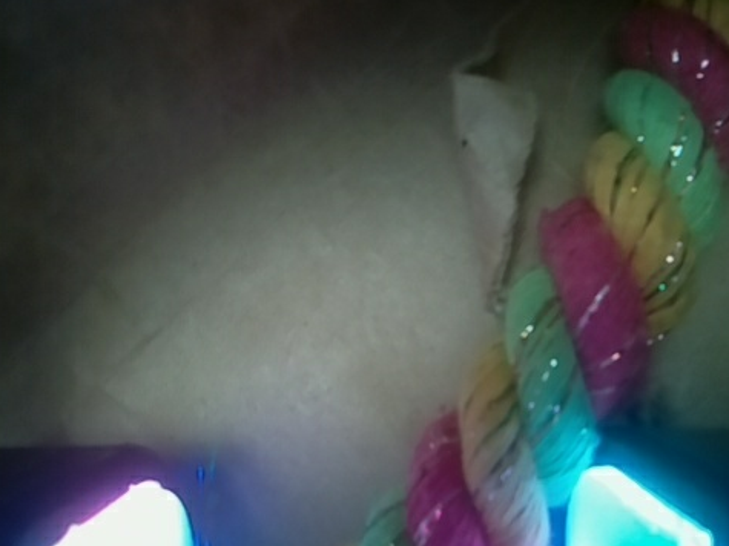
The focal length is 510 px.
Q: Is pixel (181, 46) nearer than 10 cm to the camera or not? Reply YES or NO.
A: YES
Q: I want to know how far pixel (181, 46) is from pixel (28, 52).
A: The distance is about 2.1 cm.
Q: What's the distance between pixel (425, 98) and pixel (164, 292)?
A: approx 4.4 cm
